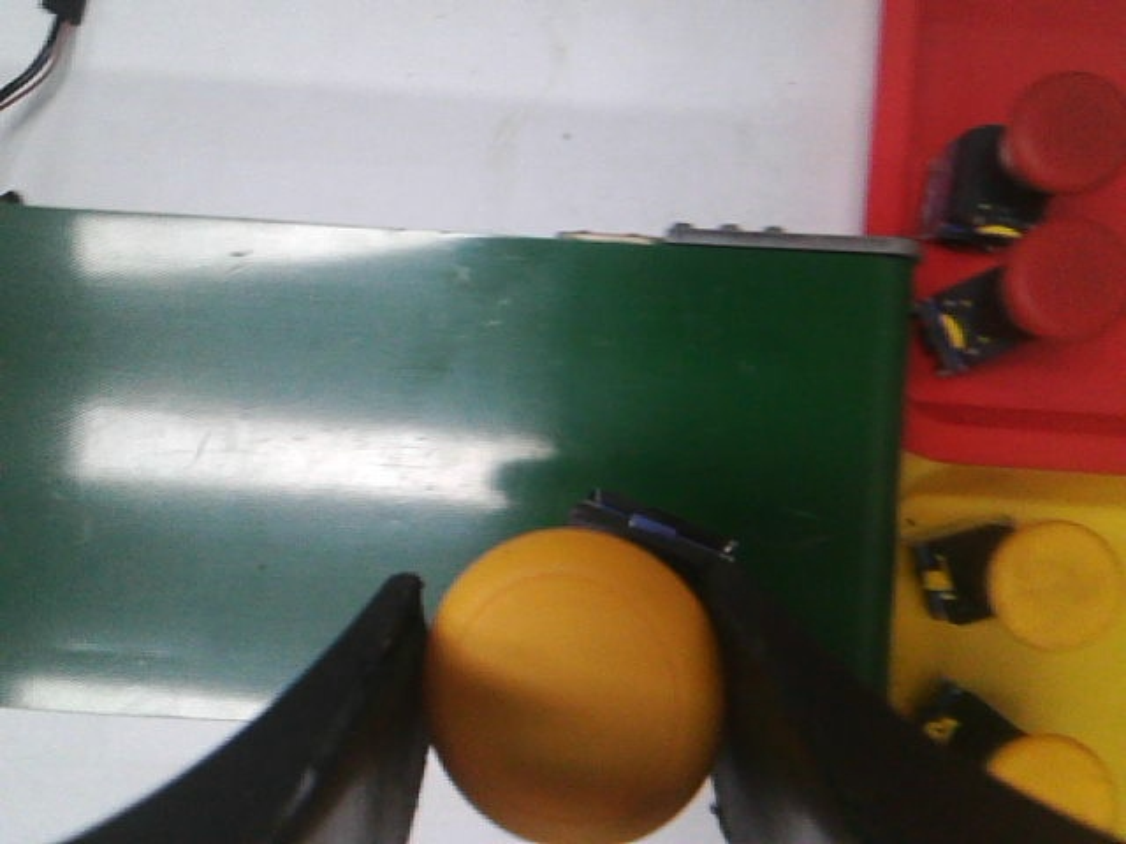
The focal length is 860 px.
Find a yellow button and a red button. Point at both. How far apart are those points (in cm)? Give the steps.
Yellow button: at (1052, 579), depth ~ 25.1 cm
Red button: at (1065, 132), depth ~ 25.9 cm
Difference across the image ~ 13.1 cm
Depth difference = 25.9 - 25.1 = 0.8 cm
Distance = sqrt(difference across the image**2 + depth difference**2) = sqrt(13.1**2 + 0.8**2) = 13.1 cm
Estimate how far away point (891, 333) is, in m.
0.265
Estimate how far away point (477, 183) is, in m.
0.341
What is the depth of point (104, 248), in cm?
26.5
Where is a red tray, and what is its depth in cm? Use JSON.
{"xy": [1045, 405], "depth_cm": 32.8}
